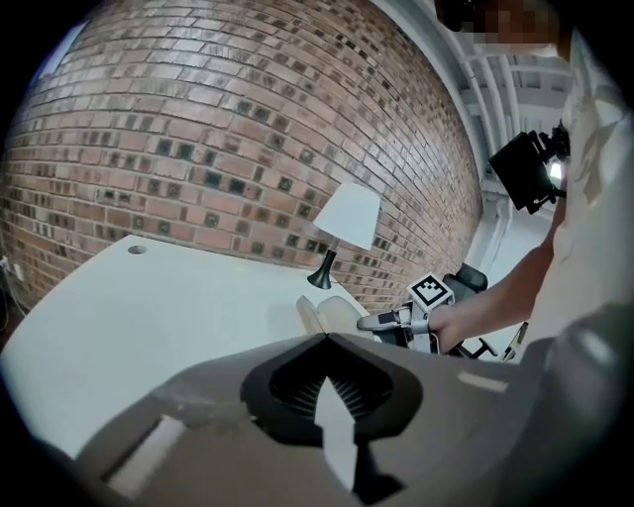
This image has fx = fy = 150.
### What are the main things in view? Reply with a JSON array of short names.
["brick wall", "white table", "table lamp", "person", "hand-held gripper", "black-and-white square marker"]

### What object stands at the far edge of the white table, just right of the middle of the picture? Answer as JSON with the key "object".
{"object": "table lamp"}

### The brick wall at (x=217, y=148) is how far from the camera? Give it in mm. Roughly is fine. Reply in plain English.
The camera's distance to the brick wall at (x=217, y=148) comes out to 331 mm.

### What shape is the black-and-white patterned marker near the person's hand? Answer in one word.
Square

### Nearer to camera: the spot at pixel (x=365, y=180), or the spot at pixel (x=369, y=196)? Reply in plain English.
For the spot at pixel (x=365, y=180) versus the spot at pixel (x=369, y=196), closer to the camera is the spot at pixel (x=369, y=196).

